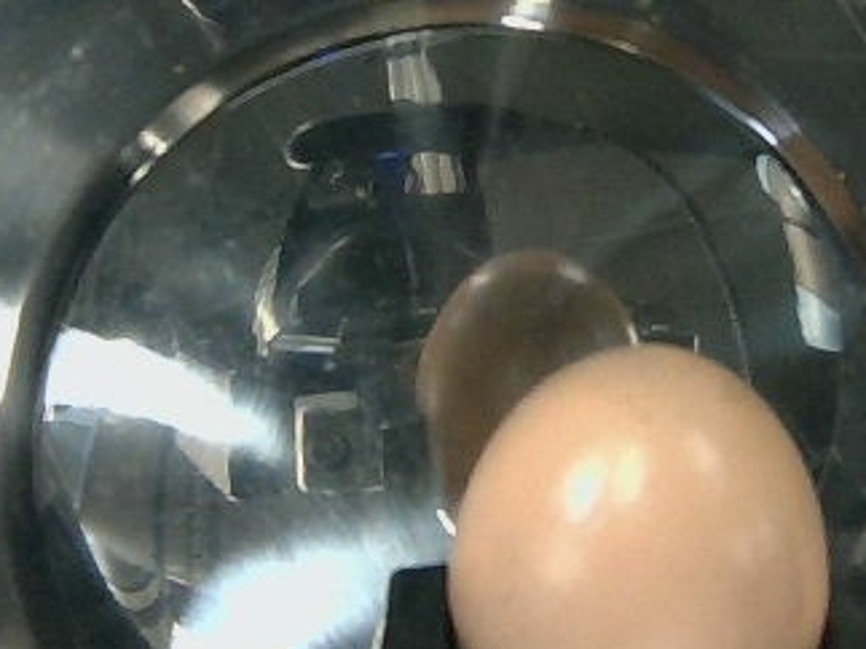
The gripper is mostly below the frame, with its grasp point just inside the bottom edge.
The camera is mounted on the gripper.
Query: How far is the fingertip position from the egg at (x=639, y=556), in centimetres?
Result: 4.0 cm.
